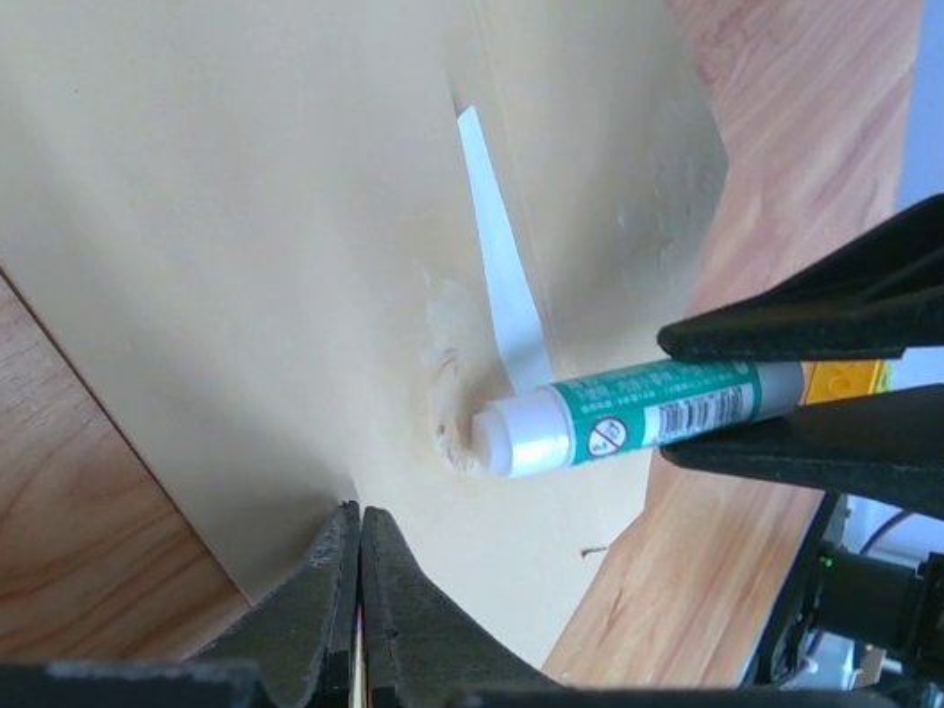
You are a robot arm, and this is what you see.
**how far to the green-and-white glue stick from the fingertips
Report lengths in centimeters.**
5.8 cm

